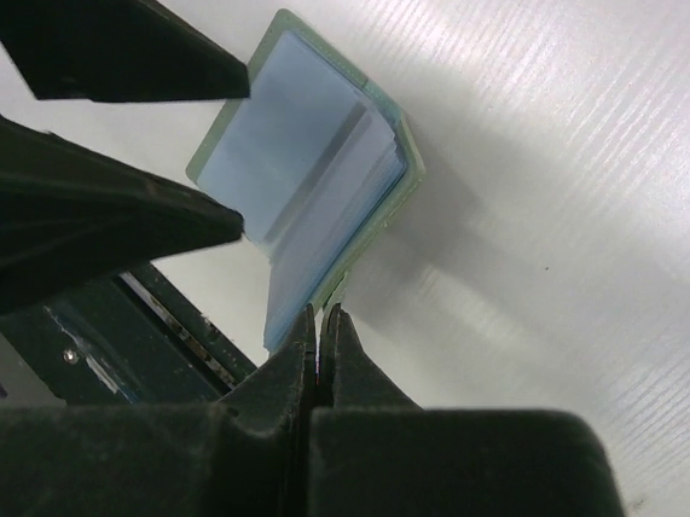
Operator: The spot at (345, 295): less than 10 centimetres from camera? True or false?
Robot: False.
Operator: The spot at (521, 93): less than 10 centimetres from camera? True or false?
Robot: False.
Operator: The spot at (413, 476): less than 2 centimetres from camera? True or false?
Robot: False.
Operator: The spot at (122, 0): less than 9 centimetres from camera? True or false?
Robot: False.
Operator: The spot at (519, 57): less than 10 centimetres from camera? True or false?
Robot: False.
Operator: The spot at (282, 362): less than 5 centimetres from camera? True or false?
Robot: False.
